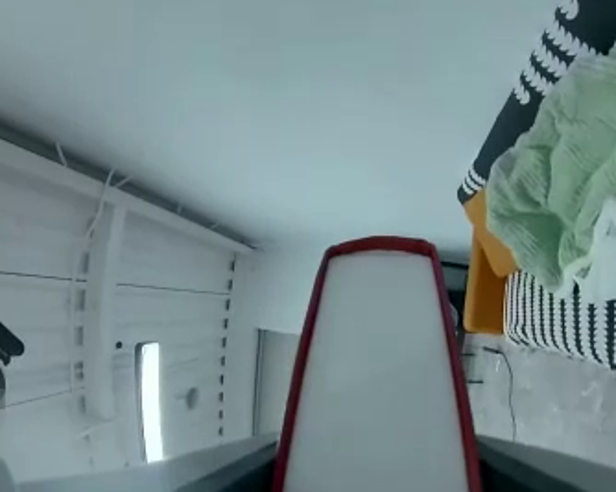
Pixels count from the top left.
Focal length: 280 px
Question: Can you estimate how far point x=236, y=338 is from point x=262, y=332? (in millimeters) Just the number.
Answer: 339

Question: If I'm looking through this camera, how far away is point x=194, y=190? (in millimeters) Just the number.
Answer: 1970

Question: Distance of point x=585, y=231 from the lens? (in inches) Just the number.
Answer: 16.6

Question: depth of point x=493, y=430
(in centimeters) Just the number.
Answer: 142.5

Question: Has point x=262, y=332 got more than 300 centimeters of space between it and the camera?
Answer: Yes.

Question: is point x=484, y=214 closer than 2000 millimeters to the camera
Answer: Yes.

